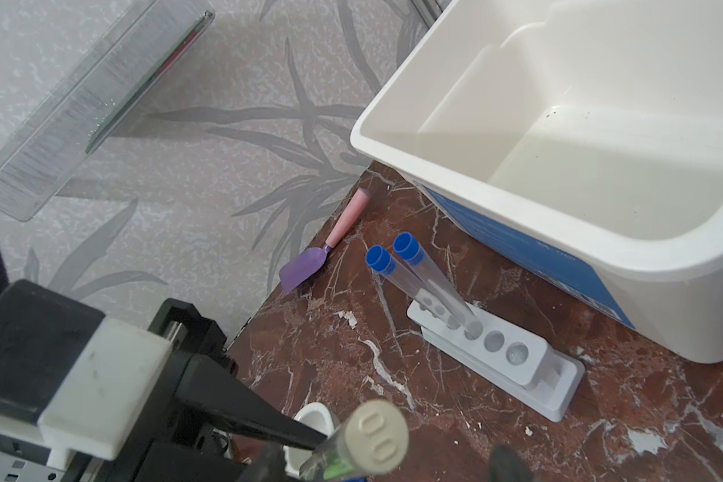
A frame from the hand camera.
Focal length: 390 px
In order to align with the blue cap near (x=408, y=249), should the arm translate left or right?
That's right.
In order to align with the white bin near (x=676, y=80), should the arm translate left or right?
That's right.
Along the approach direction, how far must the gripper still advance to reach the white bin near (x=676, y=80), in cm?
Roughly 29.0 centimeters.
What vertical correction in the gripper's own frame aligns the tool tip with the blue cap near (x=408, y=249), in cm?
For the arm to point straight at the blue cap near (x=408, y=249), its up/down shift in the gripper's frame is 3.3 centimeters down.
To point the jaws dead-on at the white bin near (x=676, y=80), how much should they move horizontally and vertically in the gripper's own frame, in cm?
The gripper should go 25.8 centimeters to the right and 5.2 centimeters up.
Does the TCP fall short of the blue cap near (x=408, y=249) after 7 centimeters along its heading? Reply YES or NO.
YES
